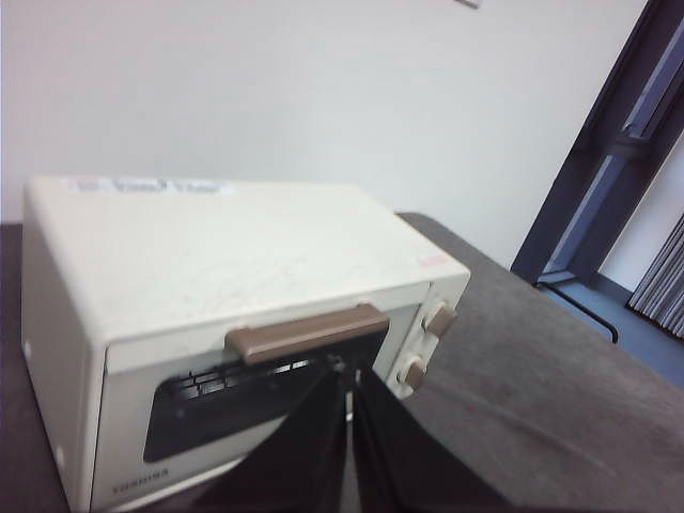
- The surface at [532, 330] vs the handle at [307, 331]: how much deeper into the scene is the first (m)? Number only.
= 0.540
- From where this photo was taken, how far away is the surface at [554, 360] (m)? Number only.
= 0.818
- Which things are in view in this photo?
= Toaster oven, dark surface, white wall, dark-framed glazing, black gripper
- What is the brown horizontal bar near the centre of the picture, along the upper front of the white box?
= The handle of a toaster oven
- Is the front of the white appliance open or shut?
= The front of the appliance is shut.
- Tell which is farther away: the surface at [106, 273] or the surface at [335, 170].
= surface at [335, 170]
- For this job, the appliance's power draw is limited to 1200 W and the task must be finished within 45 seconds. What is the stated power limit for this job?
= 1200 W
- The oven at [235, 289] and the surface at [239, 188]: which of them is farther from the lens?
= surface at [239, 188]
